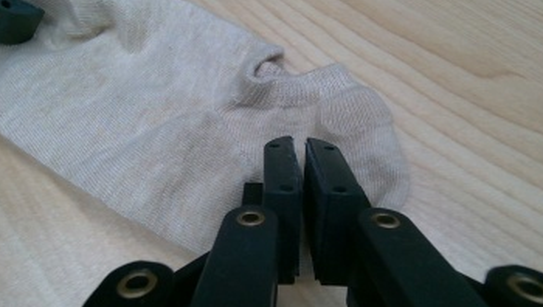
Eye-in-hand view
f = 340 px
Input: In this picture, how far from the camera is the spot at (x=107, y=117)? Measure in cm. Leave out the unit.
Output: 10.6
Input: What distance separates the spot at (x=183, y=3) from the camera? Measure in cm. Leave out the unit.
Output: 13.2
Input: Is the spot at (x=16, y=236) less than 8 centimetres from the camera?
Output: No
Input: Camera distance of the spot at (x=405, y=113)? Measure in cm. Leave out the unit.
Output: 12.8
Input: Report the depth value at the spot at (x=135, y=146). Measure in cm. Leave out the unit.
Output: 9.8
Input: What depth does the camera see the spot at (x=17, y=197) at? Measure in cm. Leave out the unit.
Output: 11.2
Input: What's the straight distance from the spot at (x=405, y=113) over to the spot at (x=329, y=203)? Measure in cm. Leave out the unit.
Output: 7.0
